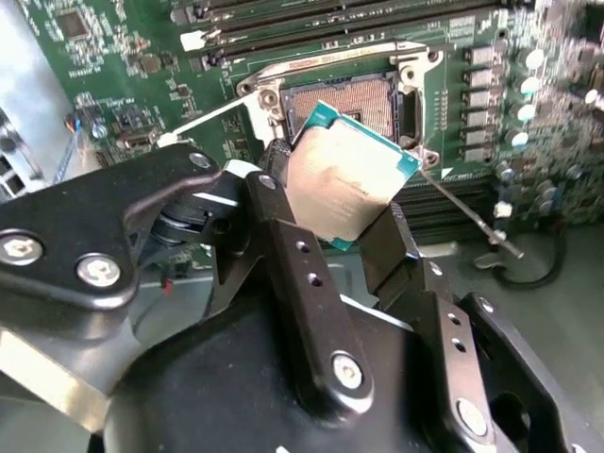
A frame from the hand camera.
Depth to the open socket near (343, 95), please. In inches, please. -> 7.5 inches
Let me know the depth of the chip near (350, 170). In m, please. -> 0.141 meters
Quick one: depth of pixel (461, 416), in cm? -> 6.7 centimeters
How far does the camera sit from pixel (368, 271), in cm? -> 14.6 centimeters
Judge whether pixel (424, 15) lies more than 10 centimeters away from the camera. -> yes
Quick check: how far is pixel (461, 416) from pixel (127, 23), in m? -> 0.204 meters
